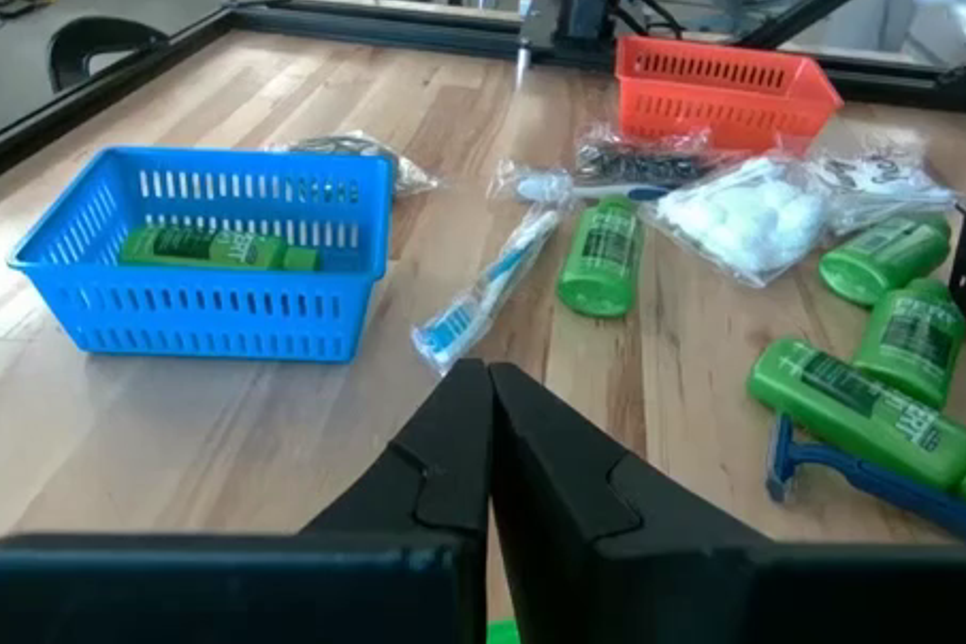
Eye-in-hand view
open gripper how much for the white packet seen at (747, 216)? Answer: Around 8.4 cm.
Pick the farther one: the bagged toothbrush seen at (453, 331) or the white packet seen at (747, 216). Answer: The white packet.
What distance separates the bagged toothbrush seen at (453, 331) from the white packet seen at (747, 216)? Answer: Around 20.1 cm.
